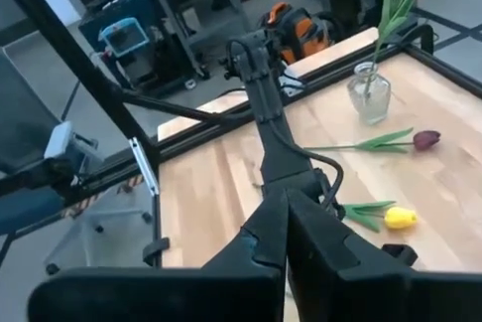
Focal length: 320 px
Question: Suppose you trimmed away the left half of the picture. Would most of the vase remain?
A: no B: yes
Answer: B

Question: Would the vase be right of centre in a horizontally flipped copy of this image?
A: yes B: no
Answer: B

